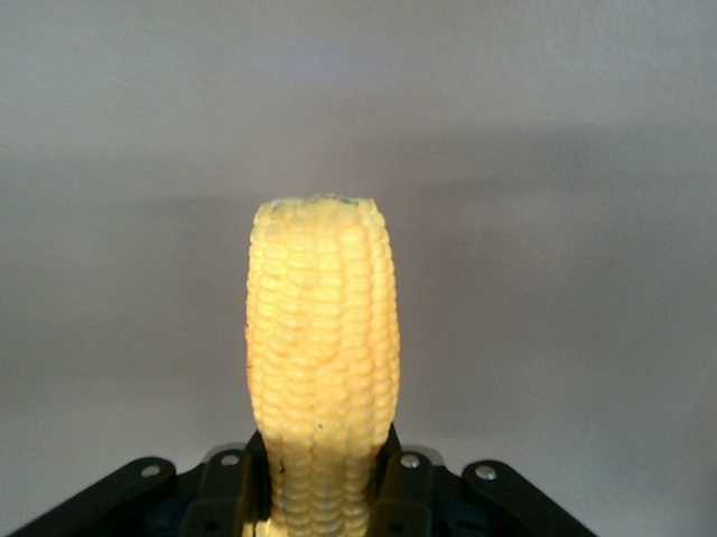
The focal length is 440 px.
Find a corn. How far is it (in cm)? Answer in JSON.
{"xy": [322, 319], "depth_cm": 11.2}
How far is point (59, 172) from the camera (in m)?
0.21
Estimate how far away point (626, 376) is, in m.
0.27
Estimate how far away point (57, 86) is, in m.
0.20
